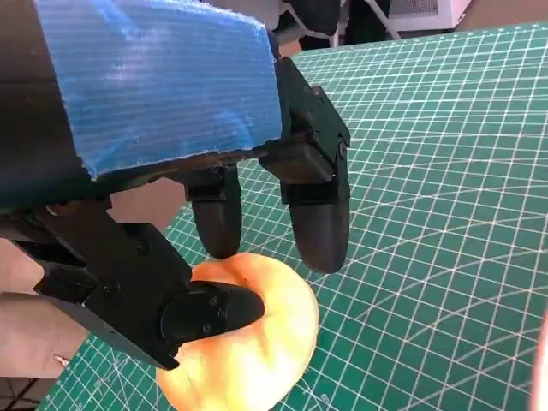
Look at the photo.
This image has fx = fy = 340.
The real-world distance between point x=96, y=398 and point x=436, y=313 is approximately 200 millimeters.
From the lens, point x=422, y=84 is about 244 millimeters away.
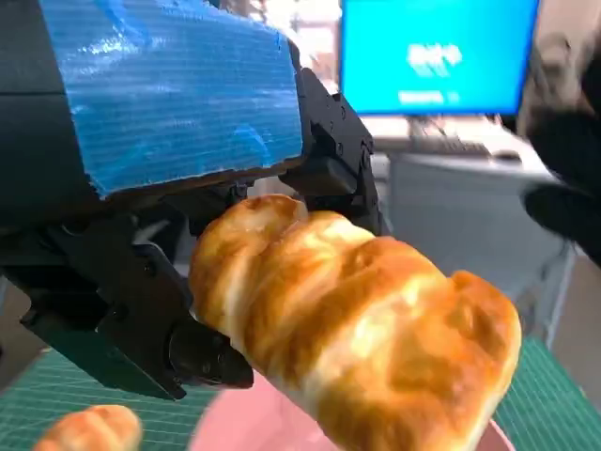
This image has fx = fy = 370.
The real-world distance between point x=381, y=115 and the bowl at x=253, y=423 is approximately 1066 millimeters.
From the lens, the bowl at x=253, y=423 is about 269 millimeters away.
